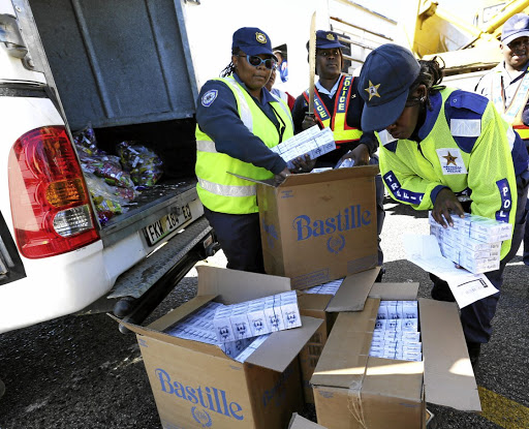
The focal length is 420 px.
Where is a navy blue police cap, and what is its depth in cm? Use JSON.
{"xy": [385, 85], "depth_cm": 125.2}
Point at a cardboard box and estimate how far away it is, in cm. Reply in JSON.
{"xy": [329, 317], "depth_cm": 147.6}
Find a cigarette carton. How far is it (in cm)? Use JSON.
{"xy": [306, 145], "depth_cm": 158.6}
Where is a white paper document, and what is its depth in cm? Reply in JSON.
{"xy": [446, 270], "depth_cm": 134.8}
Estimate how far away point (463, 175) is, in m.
1.352
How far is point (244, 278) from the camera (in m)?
1.535
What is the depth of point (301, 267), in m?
1.574
